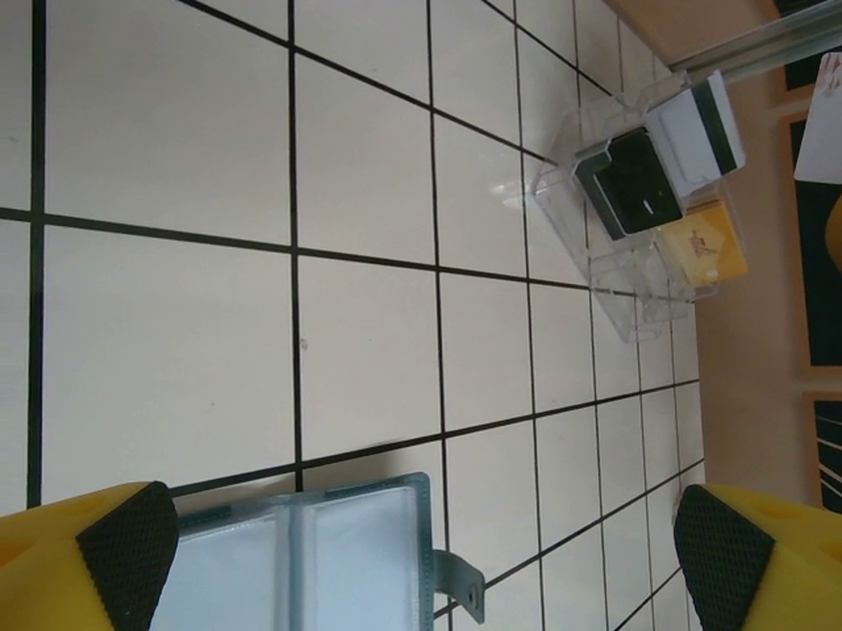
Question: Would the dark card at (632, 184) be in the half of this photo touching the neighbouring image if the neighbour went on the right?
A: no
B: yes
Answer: B

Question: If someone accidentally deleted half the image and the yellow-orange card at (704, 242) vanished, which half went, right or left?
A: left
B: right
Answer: B

